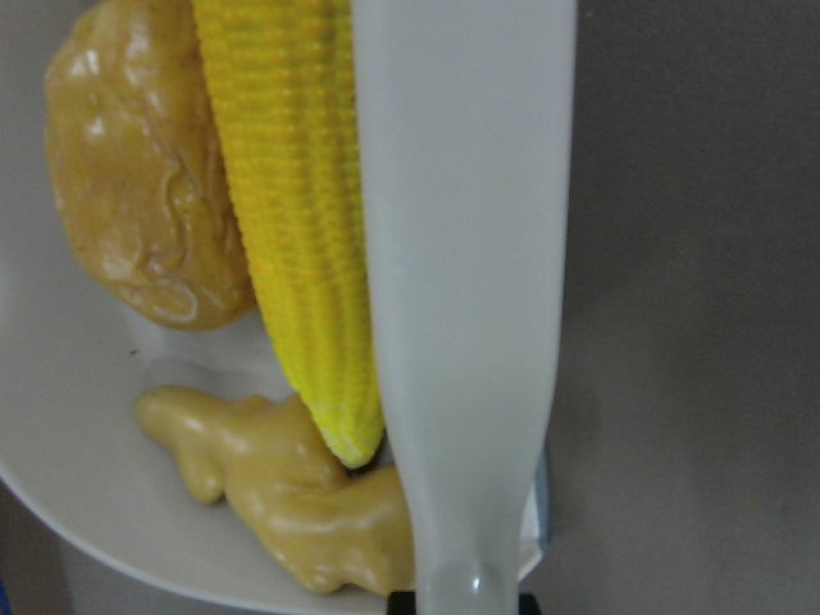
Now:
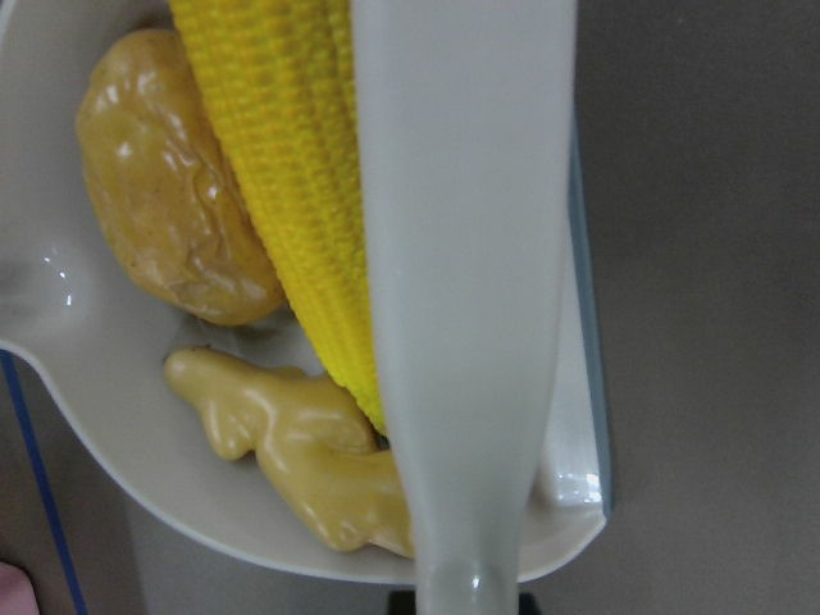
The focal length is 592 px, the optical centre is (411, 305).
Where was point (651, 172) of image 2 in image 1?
hidden
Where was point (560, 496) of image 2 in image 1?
hidden
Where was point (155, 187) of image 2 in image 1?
moved
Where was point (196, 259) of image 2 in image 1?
moved
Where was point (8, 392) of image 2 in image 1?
out of view
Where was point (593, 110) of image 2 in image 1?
hidden
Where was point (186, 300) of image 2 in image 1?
moved
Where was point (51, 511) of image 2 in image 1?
out of view
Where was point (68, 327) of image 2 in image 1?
out of view
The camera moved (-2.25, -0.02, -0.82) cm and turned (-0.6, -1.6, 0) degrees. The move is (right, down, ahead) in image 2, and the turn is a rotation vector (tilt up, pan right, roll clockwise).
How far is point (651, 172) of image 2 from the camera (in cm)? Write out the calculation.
Same point in image 1: hidden, so can't triangulate
Depth ≈ 17.1 cm
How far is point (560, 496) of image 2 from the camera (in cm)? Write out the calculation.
Same point in image 1: hidden, so can't triangulate
Depth ≈ 20.7 cm
